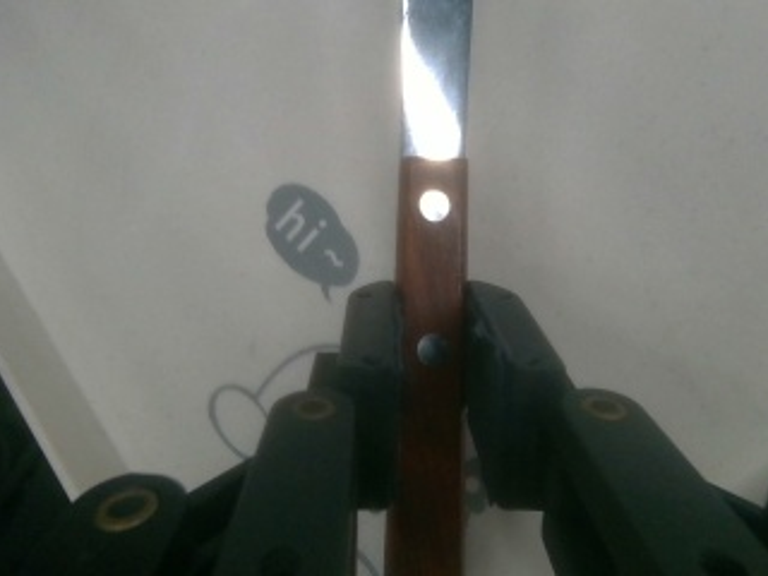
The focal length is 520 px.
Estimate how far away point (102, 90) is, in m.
0.155
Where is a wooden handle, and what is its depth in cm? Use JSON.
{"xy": [428, 510], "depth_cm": 8.7}
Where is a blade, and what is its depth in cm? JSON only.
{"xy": [430, 49], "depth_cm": 8.7}
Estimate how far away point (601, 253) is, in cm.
12.4
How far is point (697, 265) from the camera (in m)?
0.120
